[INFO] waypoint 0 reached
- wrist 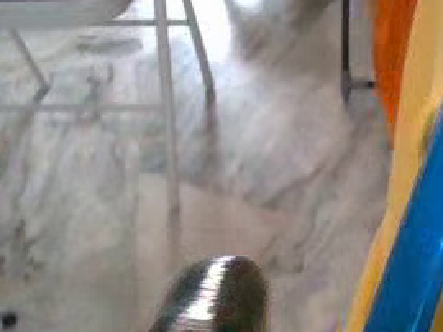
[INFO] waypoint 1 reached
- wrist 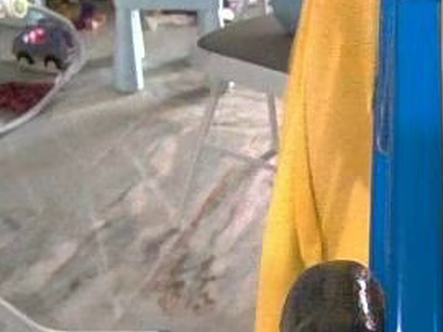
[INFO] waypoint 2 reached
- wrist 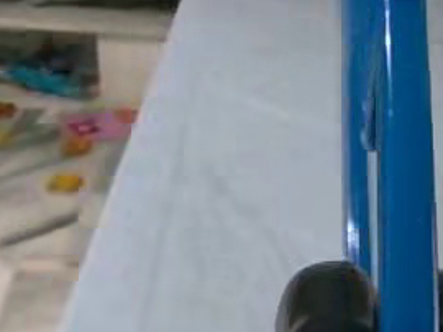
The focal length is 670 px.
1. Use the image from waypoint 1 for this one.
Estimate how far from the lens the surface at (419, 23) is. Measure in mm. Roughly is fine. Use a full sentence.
From the lens, the surface at (419, 23) is about 87 mm away.
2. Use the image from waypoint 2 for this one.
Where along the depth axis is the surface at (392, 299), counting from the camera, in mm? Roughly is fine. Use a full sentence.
The surface at (392, 299) lies at roughly 67 mm from the camera.
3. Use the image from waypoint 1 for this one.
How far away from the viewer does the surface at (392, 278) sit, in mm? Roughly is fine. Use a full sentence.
The camera sees the surface at (392, 278) at a depth of 71 mm.
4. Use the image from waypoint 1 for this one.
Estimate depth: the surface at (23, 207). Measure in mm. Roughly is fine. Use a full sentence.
From where the picture was taken, the surface at (23, 207) is about 1457 mm away.
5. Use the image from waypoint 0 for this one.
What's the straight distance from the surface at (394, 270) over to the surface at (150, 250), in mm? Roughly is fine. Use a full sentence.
Between the surface at (394, 270) and the surface at (150, 250), the distance is 1114 mm.
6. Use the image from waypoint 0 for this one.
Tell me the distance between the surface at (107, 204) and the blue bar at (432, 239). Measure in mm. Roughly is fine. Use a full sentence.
The blue bar at (432, 239) lies at a distance from the surface at (107, 204) of about 1227 mm.
